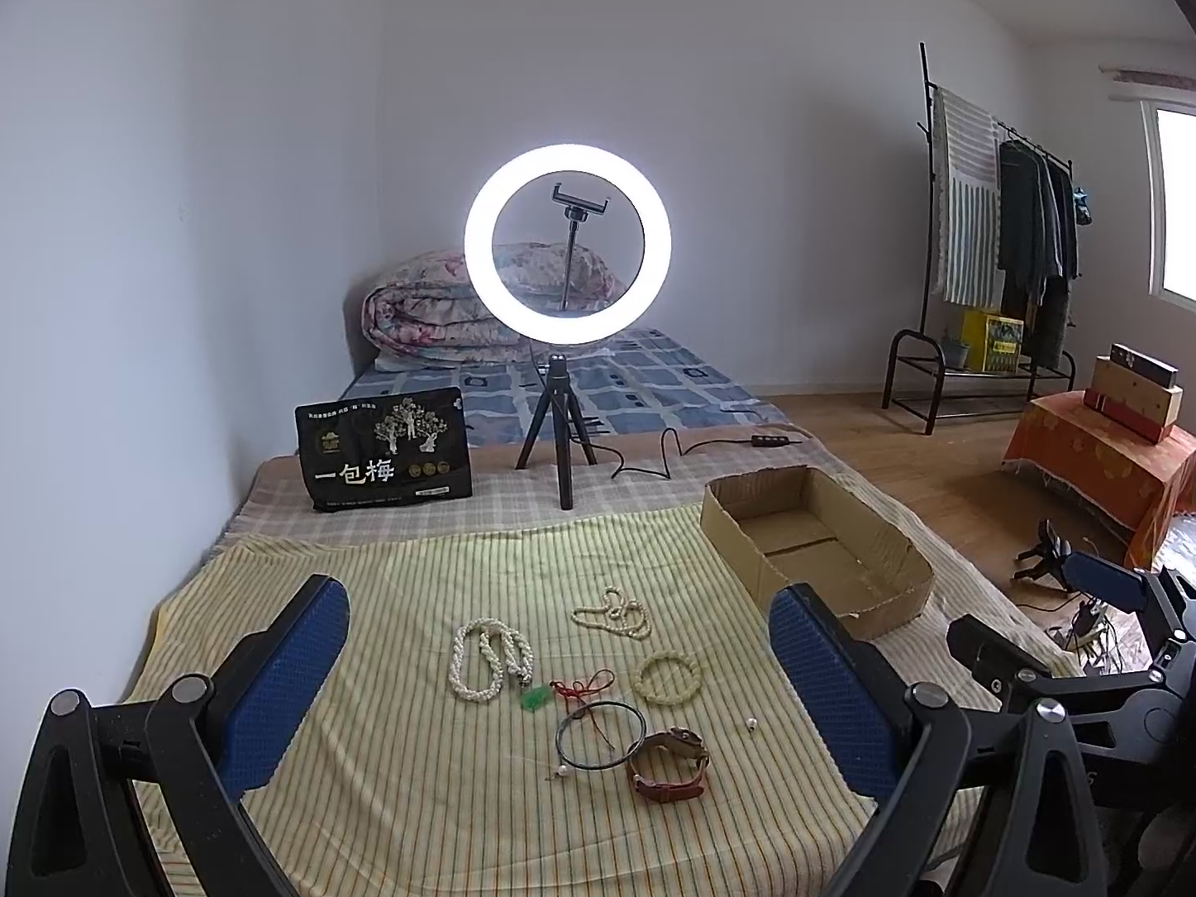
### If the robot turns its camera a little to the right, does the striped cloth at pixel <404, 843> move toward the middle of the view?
no

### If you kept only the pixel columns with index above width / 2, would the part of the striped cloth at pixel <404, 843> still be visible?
no

